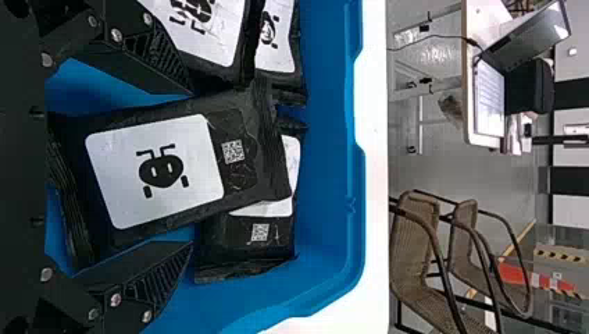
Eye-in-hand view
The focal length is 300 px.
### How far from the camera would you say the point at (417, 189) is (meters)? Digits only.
2.266

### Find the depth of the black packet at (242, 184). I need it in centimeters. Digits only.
21.3

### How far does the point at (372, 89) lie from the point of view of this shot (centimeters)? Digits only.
41.7

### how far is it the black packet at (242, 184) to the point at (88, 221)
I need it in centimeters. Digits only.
9.4

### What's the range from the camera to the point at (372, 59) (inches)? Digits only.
16.4

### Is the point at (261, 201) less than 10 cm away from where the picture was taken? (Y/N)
N

